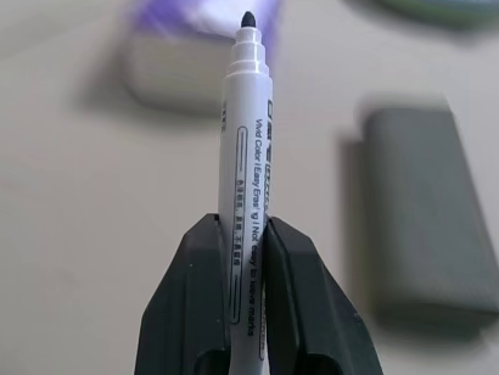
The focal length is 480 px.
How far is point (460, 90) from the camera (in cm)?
35.9
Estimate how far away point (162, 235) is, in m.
0.26
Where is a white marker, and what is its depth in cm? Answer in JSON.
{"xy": [247, 108], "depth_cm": 11.7}
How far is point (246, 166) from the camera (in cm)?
11.5
